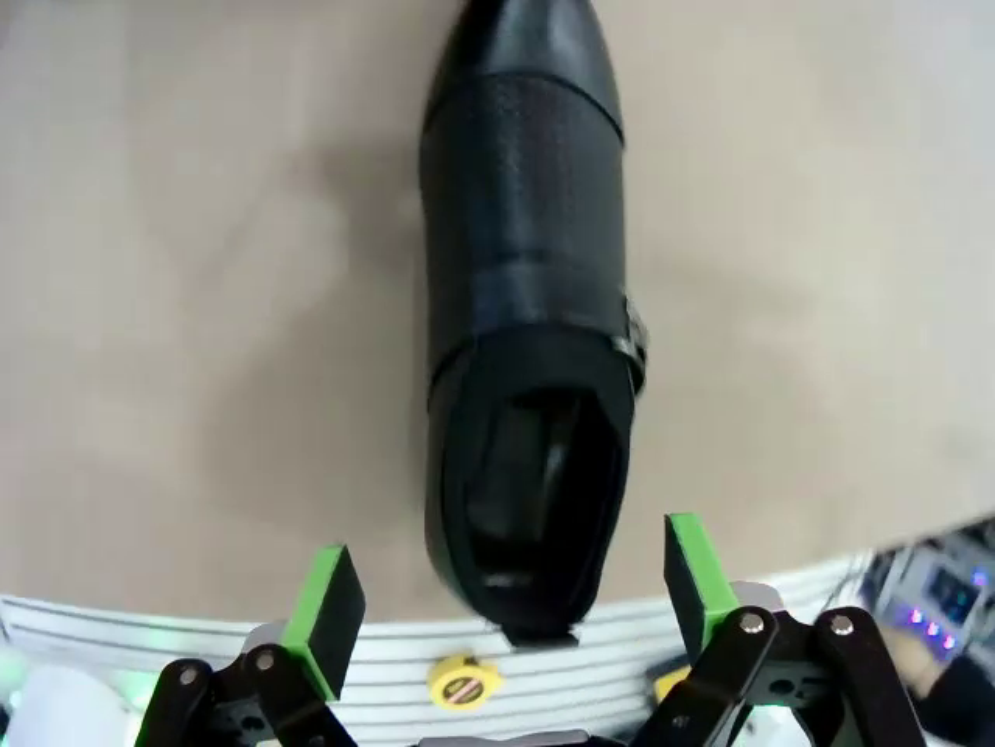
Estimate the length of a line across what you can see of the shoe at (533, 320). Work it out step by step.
Real size ~ 7.3 cm
Endpoints: (427, 323), (639, 319)
Apparent size = sqrt((639 - 427)**2 + (323 - 319)**2) = 212 px
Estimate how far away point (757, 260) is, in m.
0.285
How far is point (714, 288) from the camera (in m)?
0.282
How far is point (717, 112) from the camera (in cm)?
25.4
